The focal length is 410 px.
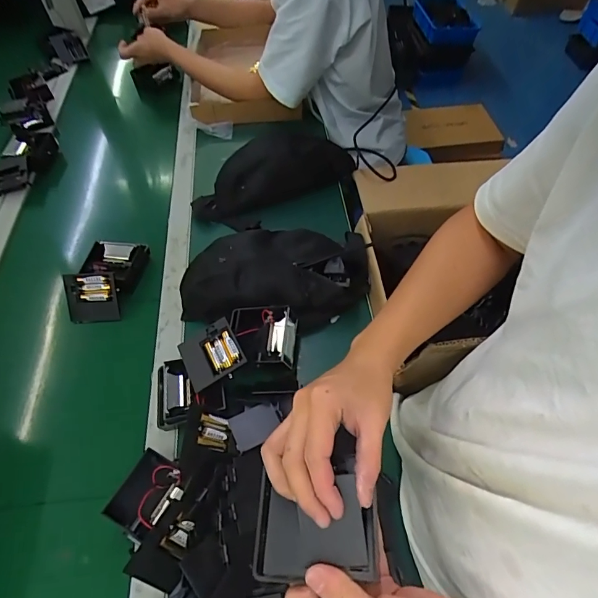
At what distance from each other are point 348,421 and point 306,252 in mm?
374

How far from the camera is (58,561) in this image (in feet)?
2.256

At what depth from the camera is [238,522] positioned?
0.445m

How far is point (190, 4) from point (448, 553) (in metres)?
1.229

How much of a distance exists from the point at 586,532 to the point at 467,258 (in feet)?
0.785

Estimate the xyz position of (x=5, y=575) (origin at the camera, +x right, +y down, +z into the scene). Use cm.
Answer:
(-46.0, 43.3, 64.6)

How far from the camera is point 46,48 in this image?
117.0 centimetres

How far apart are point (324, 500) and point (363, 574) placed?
59 mm

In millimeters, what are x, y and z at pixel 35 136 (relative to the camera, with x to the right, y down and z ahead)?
(-576, -354, 901)

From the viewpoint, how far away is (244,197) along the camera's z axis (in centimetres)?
78.1

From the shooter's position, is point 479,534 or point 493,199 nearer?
point 479,534

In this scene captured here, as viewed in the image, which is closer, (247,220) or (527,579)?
(527,579)

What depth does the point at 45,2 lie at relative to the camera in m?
1.168

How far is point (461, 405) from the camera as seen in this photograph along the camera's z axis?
0.363 m

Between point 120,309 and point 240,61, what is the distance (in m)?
0.851

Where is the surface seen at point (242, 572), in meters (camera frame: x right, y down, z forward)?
(-0.057, 0.278, 0.420)

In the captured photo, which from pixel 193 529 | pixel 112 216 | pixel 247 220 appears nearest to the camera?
pixel 193 529

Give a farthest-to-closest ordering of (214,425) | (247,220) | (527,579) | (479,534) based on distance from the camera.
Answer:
(247,220) > (214,425) > (479,534) > (527,579)

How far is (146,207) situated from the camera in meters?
1.551

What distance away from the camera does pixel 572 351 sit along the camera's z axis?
0.246 m

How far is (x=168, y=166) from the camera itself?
1.473 m

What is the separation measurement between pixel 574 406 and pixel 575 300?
63mm

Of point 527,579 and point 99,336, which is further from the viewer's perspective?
point 99,336
